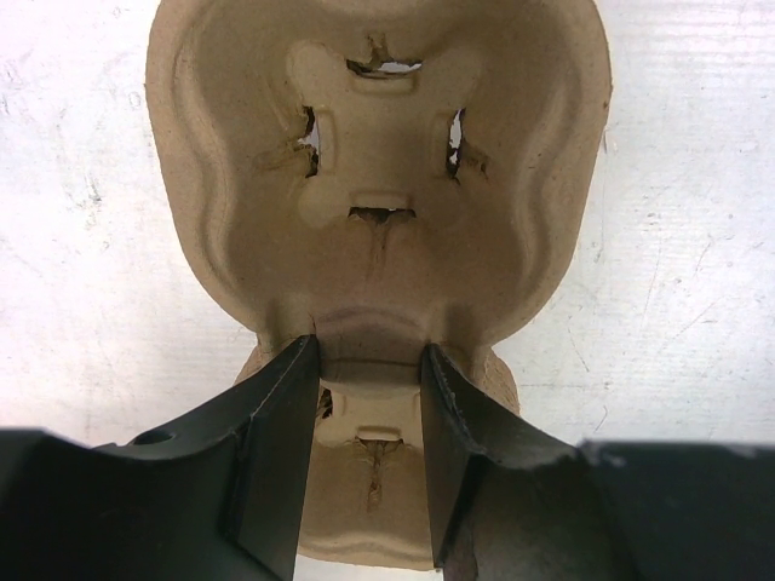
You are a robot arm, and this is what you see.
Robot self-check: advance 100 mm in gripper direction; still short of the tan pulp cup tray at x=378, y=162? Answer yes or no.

no

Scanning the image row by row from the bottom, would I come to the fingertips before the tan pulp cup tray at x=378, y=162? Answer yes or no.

yes

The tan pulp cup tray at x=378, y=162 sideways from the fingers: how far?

2 mm right

